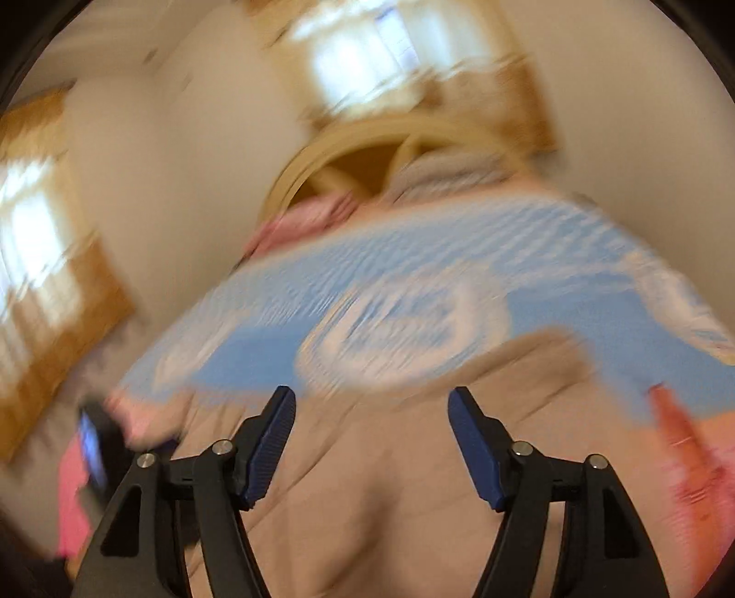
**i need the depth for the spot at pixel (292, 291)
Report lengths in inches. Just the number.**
29.4

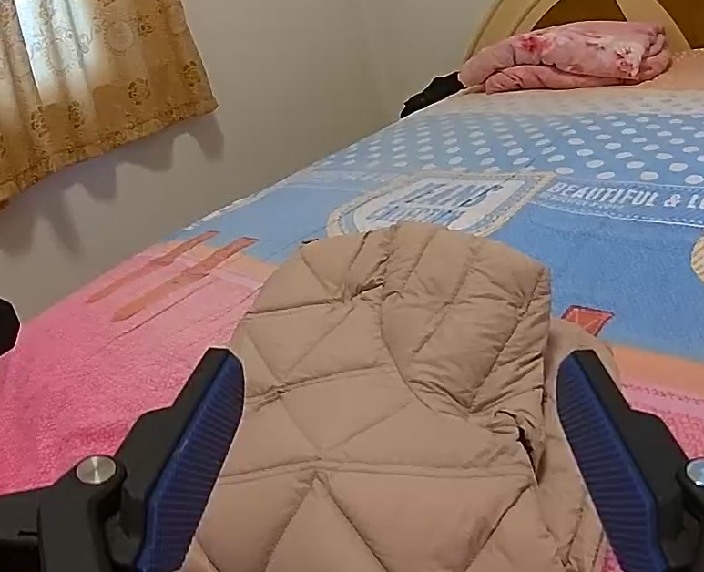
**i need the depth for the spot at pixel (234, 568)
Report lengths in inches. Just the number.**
10.5

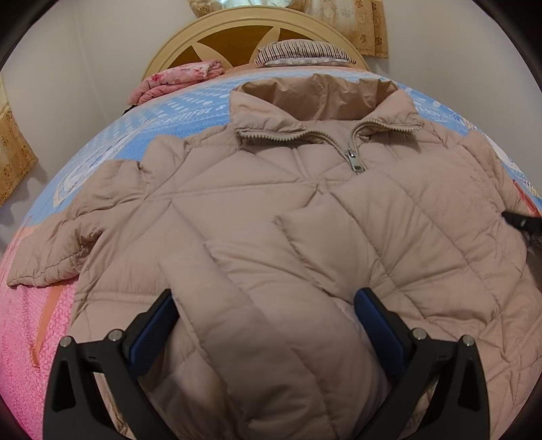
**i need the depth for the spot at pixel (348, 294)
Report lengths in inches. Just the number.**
3.7

